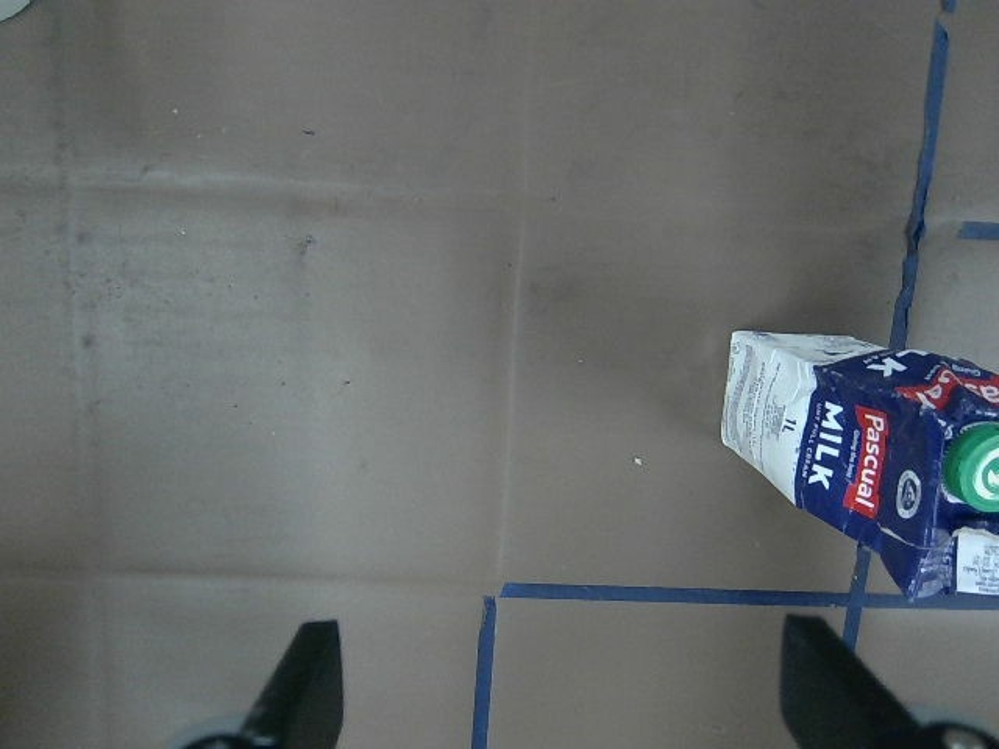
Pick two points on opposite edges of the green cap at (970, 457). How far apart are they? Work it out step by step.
Physical size ≈ 2.7 cm
Edge pixels: (970, 426), (970, 504)
Apparent size = 504 − 426 = 78 px
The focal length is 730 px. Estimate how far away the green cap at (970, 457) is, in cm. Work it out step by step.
Depth = focal length × physical size ÷ apparent size = 730 × 2.7 ÷ 78 = 25.3 cm
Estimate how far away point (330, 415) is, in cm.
43.0
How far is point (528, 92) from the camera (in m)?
0.399
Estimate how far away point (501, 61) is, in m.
0.395
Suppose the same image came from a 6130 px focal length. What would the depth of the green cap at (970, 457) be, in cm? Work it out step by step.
Depth = focal length × physical size ÷ apparent size = 6130 × 2.7 ÷ 78 = 212.2 cm
